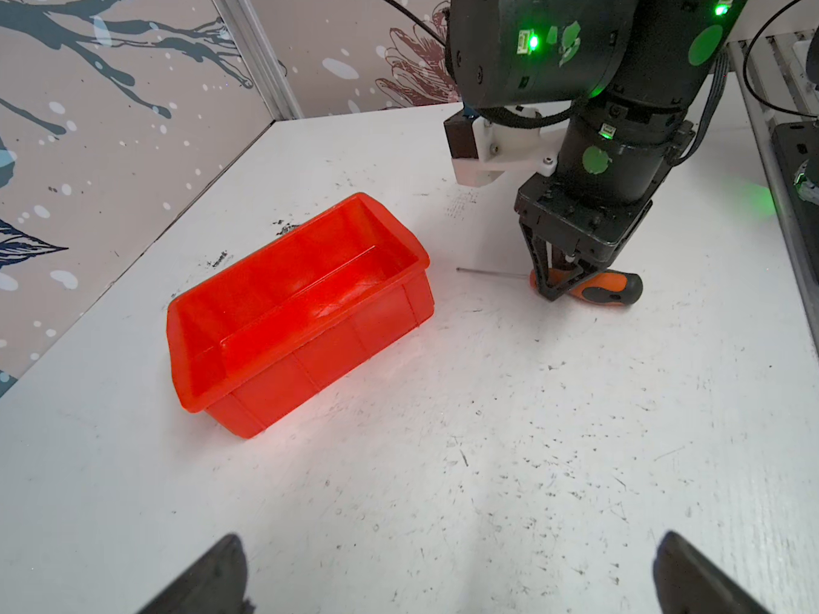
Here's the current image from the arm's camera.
Gripper pointing at the bin at 326,373 with under 2 inches of offset from its axis? Return a boolean.
False
